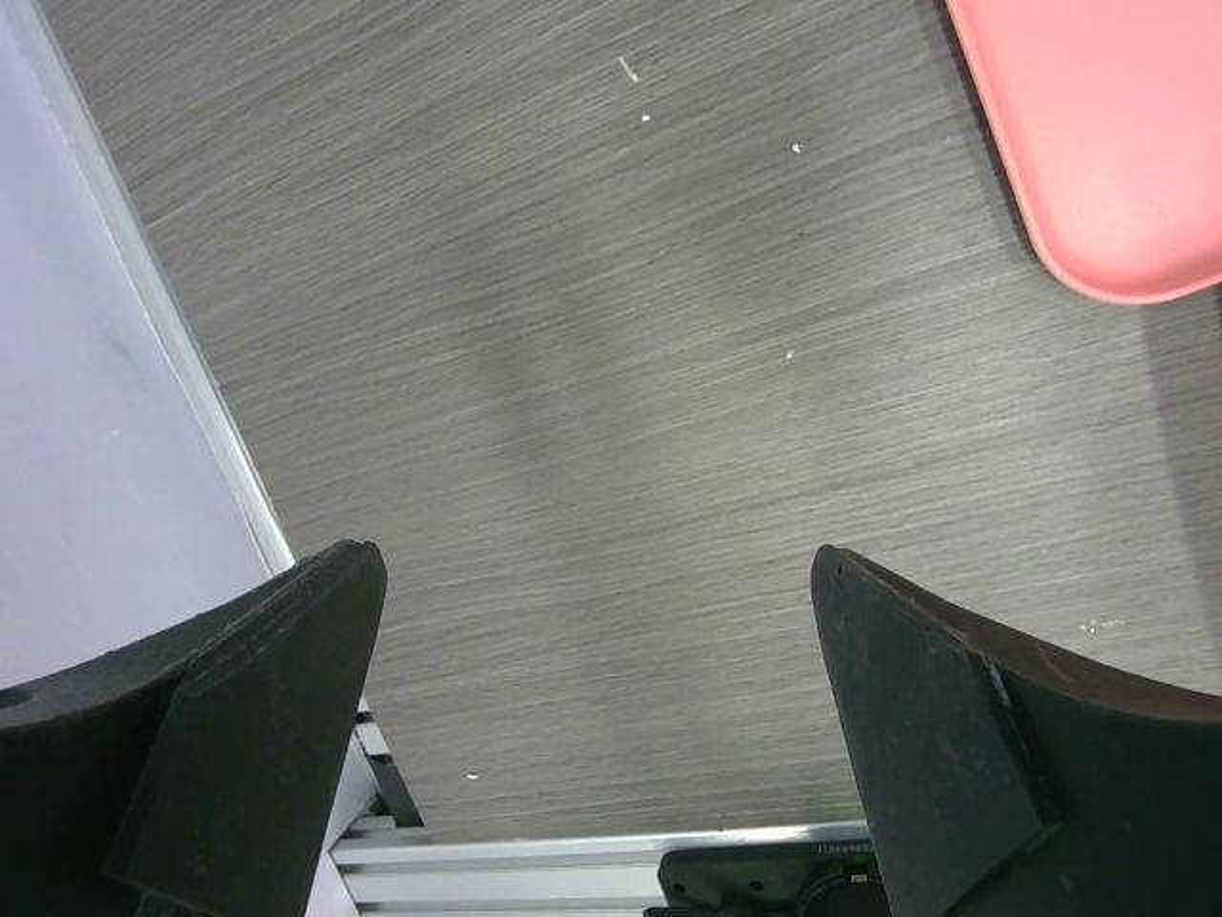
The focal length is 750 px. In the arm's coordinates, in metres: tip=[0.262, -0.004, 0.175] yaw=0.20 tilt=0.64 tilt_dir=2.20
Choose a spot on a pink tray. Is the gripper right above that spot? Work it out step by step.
Pink tray: pixel (1100, 90)
Spot straight below the gripper: (722, 393)
Gap right in the picture ≈ 0.114 m
Gap up in the picture ≈ 0.103 m
Picture right, in the arm's axes = (cos(yaw), sin(yaw)) = (cos(0.20), sin(0.20)) = (0.980, 0.199)
Picture up, in the arm's axes = (-sin(yaw), cos(yaw)) = (-0.199, 0.980)
Move = gap right × picture right + gap up × picture up = 0.114 × (0.980, 0.199) + 0.103 × (-0.199, 0.980) = (0.091, 0.124) m
Target = tip + move = (0.262, -0.004) + (0.091, 0.124) = (0.353, 0.120) m
Distance to move = √(0.091² + 0.124²) = 0.154 m
Lined up (within 0.02 m)? 0.154 ≥ 0.02, so no
